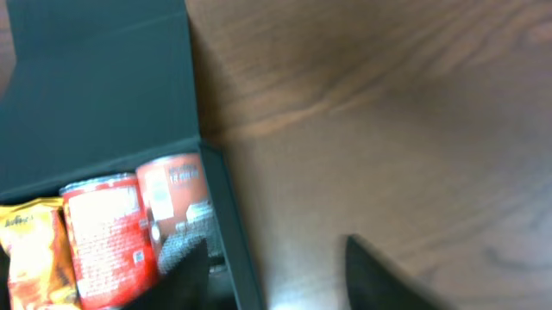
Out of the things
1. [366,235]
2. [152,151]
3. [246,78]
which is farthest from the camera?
[246,78]

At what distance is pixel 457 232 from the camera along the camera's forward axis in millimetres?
283

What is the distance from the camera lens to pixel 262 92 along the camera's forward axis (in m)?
0.305

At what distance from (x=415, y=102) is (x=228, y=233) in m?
0.234

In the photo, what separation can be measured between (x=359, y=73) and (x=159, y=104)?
0.207 meters

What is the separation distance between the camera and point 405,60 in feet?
0.996

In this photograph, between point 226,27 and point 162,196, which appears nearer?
point 162,196

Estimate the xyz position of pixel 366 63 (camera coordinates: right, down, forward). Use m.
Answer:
(0.102, -0.099, 0.305)

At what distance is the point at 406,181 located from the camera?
0.951ft

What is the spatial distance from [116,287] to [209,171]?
11.7 centimetres

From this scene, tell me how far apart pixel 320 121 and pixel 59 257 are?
10.34 inches

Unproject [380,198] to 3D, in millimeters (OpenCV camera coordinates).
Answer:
(111, 46, 289)

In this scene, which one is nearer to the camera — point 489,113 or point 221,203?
point 221,203

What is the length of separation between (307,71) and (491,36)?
0.672 ft

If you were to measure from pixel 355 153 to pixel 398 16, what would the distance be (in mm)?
162

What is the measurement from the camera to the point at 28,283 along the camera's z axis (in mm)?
213

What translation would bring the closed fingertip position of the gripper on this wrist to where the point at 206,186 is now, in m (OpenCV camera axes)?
(-0.051, -0.010, 0.119)

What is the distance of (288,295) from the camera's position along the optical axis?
0.281 metres

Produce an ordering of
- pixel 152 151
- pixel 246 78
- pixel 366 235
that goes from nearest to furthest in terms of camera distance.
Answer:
pixel 152 151
pixel 366 235
pixel 246 78

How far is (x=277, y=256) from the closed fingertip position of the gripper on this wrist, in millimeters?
204

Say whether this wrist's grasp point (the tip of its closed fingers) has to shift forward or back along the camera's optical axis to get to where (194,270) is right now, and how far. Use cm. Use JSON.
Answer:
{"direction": "back", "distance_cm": 2.4}

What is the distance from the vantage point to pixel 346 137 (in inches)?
11.69

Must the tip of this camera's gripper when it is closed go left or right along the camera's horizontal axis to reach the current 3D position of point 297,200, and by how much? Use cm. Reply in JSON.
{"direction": "right", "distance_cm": 2.6}

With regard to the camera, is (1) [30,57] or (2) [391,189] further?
(1) [30,57]

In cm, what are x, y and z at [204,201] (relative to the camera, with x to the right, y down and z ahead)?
(-5.6, 3.9, 23.0)

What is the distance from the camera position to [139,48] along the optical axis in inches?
11.51

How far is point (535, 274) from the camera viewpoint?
0.276 m
